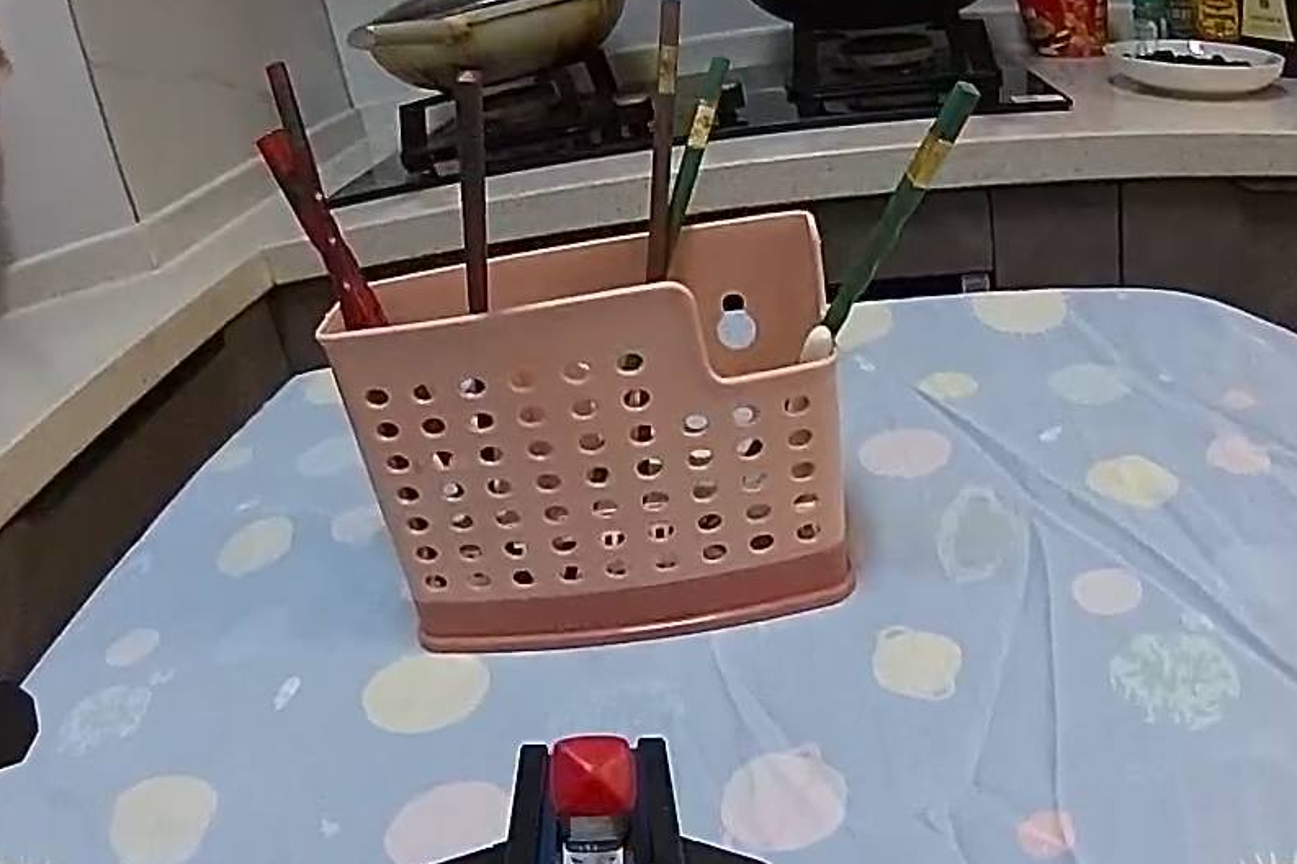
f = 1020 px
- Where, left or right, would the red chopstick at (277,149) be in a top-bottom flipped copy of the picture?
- Left.
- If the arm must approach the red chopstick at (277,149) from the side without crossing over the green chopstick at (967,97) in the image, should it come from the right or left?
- Left.
